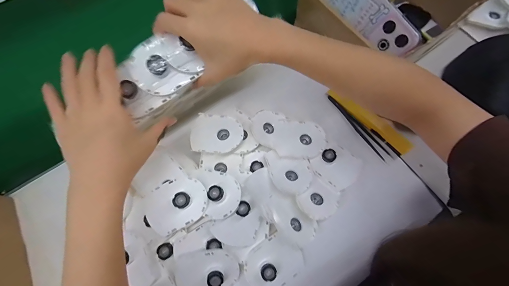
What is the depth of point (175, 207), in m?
0.29
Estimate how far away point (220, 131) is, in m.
0.35
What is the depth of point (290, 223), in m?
0.32
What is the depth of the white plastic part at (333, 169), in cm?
35.1
